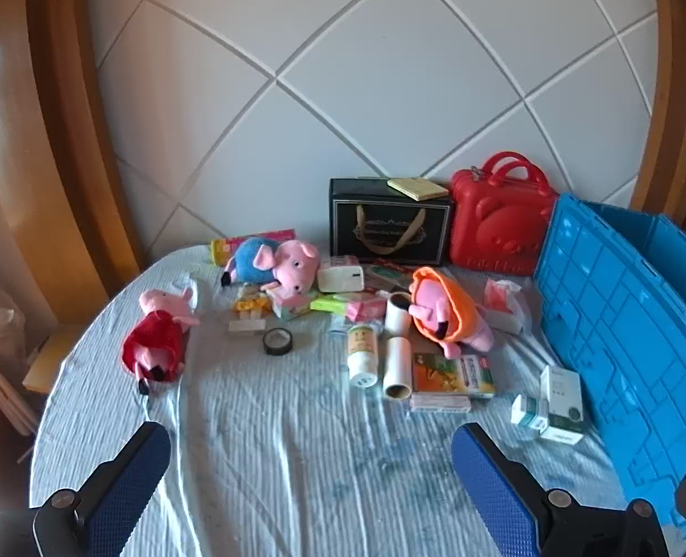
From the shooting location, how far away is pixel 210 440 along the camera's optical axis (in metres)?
0.465

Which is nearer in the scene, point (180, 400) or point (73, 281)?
point (180, 400)

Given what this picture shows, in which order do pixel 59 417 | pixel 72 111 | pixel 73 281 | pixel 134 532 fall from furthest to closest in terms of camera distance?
1. pixel 73 281
2. pixel 72 111
3. pixel 59 417
4. pixel 134 532

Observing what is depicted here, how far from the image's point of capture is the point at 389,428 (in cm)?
49.9

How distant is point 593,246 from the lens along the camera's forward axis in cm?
46.0

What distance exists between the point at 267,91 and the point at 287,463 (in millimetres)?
772

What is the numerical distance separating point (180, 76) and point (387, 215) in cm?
60.5

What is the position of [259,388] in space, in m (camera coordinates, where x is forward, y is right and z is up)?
(0.554, -0.142, -0.186)

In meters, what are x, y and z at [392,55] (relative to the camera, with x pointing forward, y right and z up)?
(0.675, 0.124, 0.521)

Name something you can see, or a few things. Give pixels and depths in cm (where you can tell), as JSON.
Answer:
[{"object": "white bottle", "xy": [362, 353], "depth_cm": 56.5}, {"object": "red bear case", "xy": [496, 217], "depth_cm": 72.6}, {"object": "orange-green box", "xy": [452, 382], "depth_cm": 55.0}, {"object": "blue crate", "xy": [624, 334]}, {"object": "black gift box", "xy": [387, 219], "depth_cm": 77.7}, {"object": "tape roll", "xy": [277, 341], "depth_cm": 63.4}]

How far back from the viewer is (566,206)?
530mm

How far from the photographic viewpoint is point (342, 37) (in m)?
0.647

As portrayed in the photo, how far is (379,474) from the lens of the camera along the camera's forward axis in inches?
17.20

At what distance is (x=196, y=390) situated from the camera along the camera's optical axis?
1.774 feet

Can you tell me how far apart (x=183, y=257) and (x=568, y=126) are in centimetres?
113.1

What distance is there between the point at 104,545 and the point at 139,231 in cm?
104.7

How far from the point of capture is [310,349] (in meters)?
0.628

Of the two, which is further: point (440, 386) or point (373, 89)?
point (373, 89)
